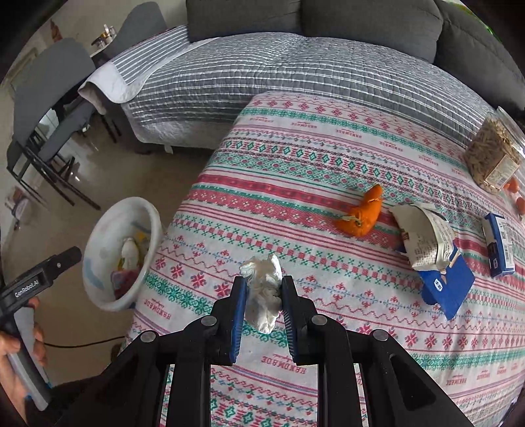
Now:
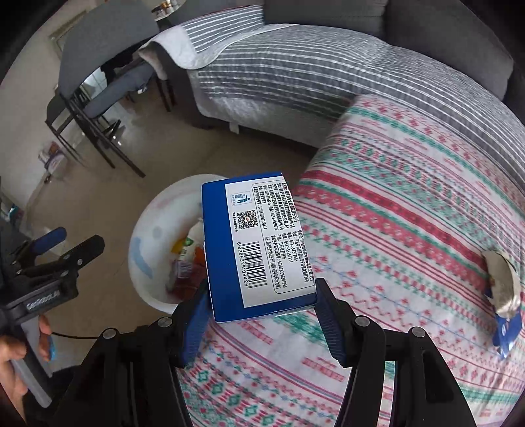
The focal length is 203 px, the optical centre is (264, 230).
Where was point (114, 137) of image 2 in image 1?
[71, 173]
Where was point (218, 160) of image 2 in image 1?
[159, 181]
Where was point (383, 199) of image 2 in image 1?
[256, 184]
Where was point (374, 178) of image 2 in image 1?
[251, 168]
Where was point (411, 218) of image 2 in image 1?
[286, 194]
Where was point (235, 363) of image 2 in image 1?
hidden
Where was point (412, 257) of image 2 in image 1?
[287, 229]
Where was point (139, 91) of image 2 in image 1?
[84, 129]
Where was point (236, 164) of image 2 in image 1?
[175, 182]
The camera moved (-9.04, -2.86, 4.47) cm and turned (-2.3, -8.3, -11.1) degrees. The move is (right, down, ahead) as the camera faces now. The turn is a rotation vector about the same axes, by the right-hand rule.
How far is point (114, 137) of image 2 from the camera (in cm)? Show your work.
Match in image 1: (71, 173)
Lens distortion: too large to triangulate
Depth ≈ 112.4 cm
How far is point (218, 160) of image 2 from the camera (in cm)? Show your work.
Match in image 1: (159, 181)
Lens distortion: too large to triangulate
Depth ≈ 71.5 cm
